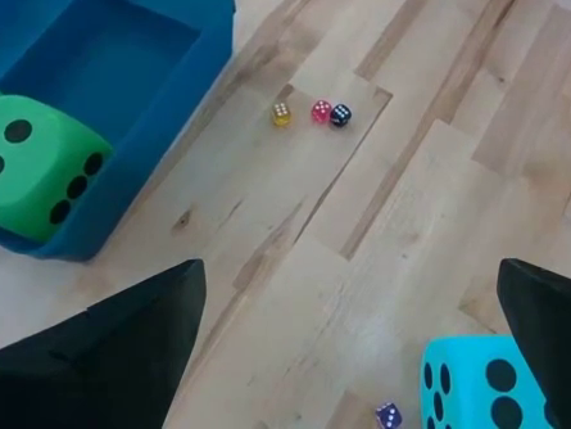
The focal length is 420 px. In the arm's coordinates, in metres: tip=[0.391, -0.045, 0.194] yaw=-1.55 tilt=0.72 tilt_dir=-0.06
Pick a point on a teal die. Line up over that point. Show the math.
Teal die: at (483, 394)
Spot straight below the gripper: (313, 330)
Error right in the image ~ 0.086 m
Error up in the image ~ -0.039 m
Image right, in the arm's axes = (cos(yaw), sin(yaw)) = (cos(-1.55), sin(-1.55)) = (0.021, -1.000)
Image up, in the arm's axes = (-sin(yaw), cos(yaw)) = (1.000, 0.021)
Move = error right * image right + error up * image up = 0.086 * (0.021, -1.000) + (-0.039) * (1.000, 0.021) = (-0.037, -0.087) m
New position = tip + move = (0.391, -0.045) + (-0.037, -0.087) = (0.354, -0.132) m
Distance to move = sqrt((-0.037)**2 + (-0.087)**2) = 0.095 m
Lined up before moving (within 0.02 m)? 0.095 >= 0.02, so no
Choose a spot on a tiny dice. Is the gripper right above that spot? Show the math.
Tiny dice: at (320, 112)
Spot straight below the gripper: (313, 330)
Error right in the image ~ 0.006 m
Error up in the image ~ 0.181 m
Image right, in the arm's axes = (cos(yaw), sin(yaw)) = (cos(-1.55), sin(-1.55)) = (0.021, -1.000)
Image up, in the arm's axes = (-sin(yaw), cos(yaw)) = (1.000, 0.021)
Move = error right * image right + error up * image up = 0.006 * (0.021, -1.000) + 0.181 * (1.000, 0.021) = (0.181, -0.002) m
New position = tip + move = (0.391, -0.045) + (0.181, -0.002) = (0.572, -0.047) m
Distance to move = sqrt(0.181**2 + (-0.002)**2) = 0.181 m
Lined up (within 0.02 m)? 0.181 >= 0.02, so no
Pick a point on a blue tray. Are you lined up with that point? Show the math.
Blue tray: at (100, 39)
Spot straight below the gripper: (313, 330)
Error right in the image ~ -0.199 m
Error up in the image ~ 0.258 m
Image right, in the arm's axes = (cos(yaw), sin(yaw)) = (cos(-1.55), sin(-1.55)) = (0.021, -1.000)
Image up, in the arm's axes = (-sin(yaw), cos(yaw)) = (1.000, 0.021)
Move = error right * image right + error up * image up = -0.199 * (0.021, -1.000) + 0.258 * (1.000, 0.021) = (0.254, 0.204) m
New position = tip + move = (0.391, -0.045) + (0.254, 0.204) = (0.645, 0.159) m
Distance to move = sqrt(0.254**2 + 0.204**2) = 0.326 m
Lined up (within 0.02 m)? 0.326 >= 0.02, so no
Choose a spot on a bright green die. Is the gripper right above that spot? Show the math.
Bright green die: at (21, 157)
Spot straight below the gripper: (313, 330)
Error right in the image ~ -0.184 m
Error up in the image ~ 0.095 m
Image right, in the arm's axes = (cos(yaw), sin(yaw)) = (cos(-1.55), sin(-1.55)) = (0.021, -1.000)
Image up, in the arm's axes = (-sin(yaw), cos(yaw)) = (1.000, 0.021)
Move = error right * image right + error up * image up = -0.184 * (0.021, -1.000) + 0.095 * (1.000, 0.021) = (0.091, 0.186) m
New position = tip + move = (0.391, -0.045) + (0.091, 0.186) = (0.482, 0.141) m
Distance to move = sqrt(0.091**2 + 0.186**2) = 0.207 m
Lined up (within 0.02 m)? 0.207 >= 0.02, so no
